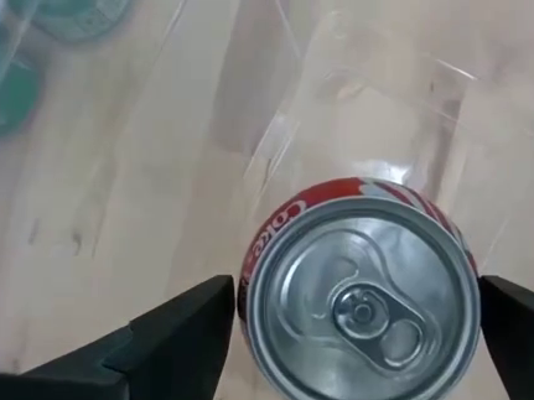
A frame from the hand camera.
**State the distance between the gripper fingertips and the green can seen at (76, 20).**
Approximately 229 millimetres

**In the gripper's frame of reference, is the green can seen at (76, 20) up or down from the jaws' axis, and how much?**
Up 85 millimetres

